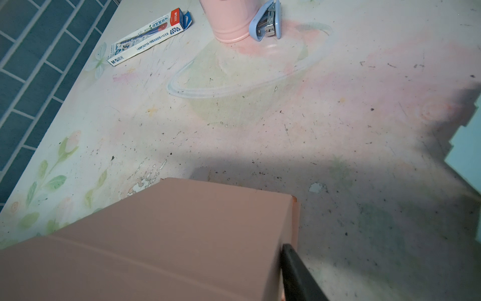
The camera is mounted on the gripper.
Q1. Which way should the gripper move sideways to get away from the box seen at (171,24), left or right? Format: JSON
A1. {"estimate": "right"}

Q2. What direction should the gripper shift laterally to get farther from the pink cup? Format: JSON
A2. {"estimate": "right"}

